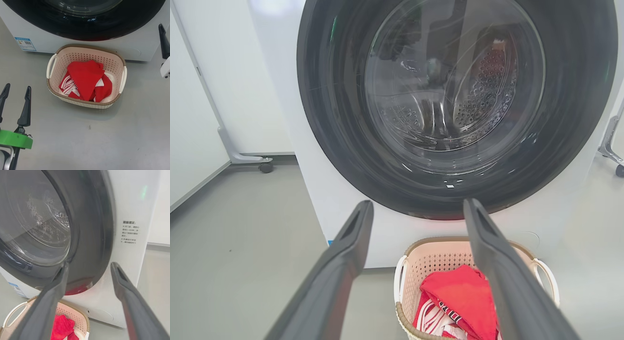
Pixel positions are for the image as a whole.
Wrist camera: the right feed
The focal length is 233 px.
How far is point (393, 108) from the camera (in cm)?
41.4
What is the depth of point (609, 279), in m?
0.56
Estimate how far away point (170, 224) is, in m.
0.77
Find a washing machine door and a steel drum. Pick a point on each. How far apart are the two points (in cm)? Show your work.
Washing machine door: pixel (334, 122), depth ~ 36.7 cm
Steel drum: pixel (485, 89), depth ~ 39.9 cm
Offset across the image ~ 25.9 cm
Depth offset = 39.9 - 36.7 = 3.2 cm
Distance = sqrt(offset across the image**2 + depth offset**2) = sqrt(25.9**2 + 3.2**2) = 26.1 cm
